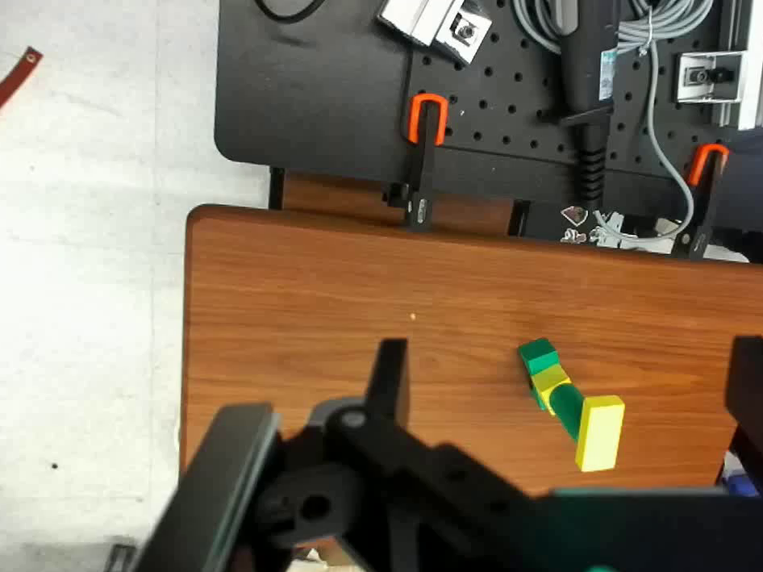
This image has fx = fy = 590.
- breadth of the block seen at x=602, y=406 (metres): 0.032
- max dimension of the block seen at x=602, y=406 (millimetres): 60
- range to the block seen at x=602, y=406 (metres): 0.464
